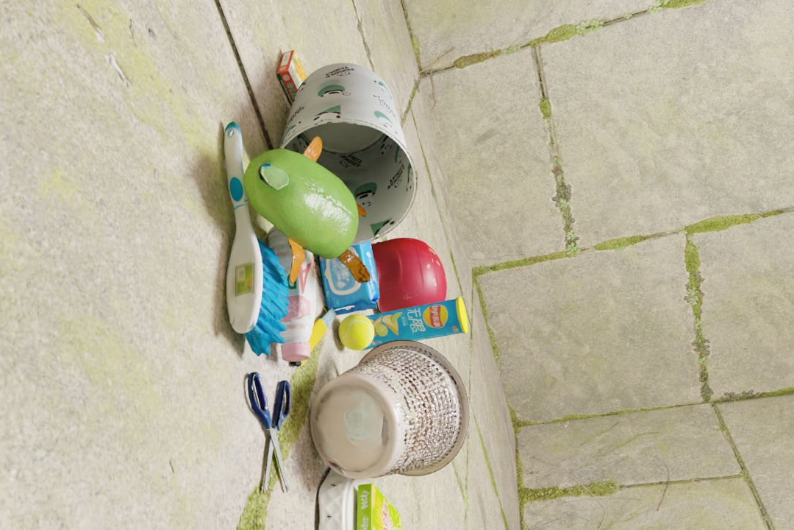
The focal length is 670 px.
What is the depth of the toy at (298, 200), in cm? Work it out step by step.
Edges: (290, 150), (357, 281)
True span parallel to the image plane ≈ 20.1 cm
Span in the image = √((357 − 290)² + (281 − 150)²) = 147 px
Depth = focal length × true span / span in the image = 670 × 20.1 / 147 = 91.6 cm
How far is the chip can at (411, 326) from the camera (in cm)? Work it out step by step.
Edges: (374, 329), (467, 314)
True span parallel to the image plane ≈ 18.5 cm
Span in the image = √((467 − 374)² + (329 − 314)²) = 94 px
Depth = focal length × true span / span in the image = 670 × 18.5 / 94 = 131.9 cm
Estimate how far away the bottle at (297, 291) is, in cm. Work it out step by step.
Edges: (279, 230), (296, 364)
True span parallel to the image plane ≈ 19.5 cm
Span in the image = √((296 − 279)² + (364 − 230)²) = 135 px
Depth = focal length × true span / span in the image = 670 × 19.5 / 135 = 96.8 cm
